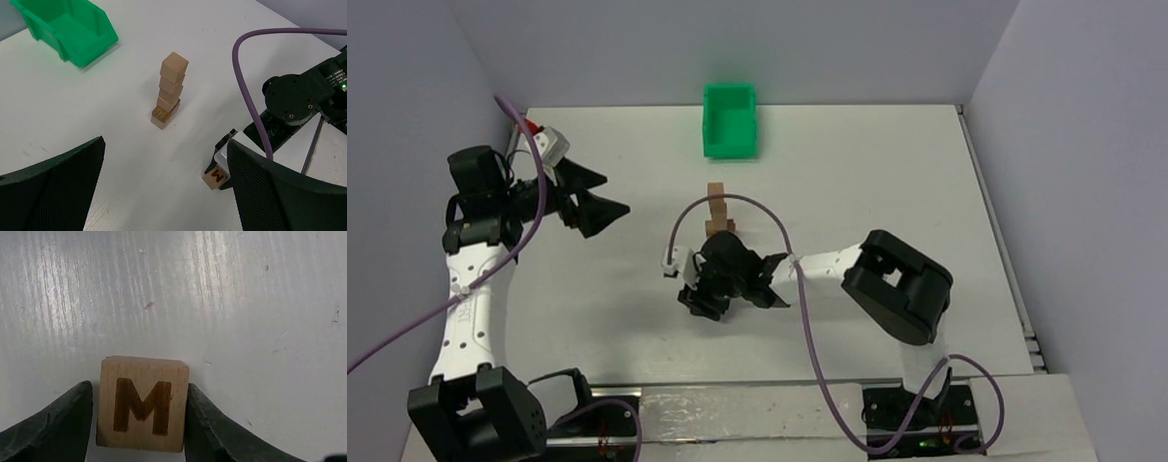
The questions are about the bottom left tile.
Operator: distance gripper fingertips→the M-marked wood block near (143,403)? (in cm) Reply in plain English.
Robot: That's about 2.7 centimeters.
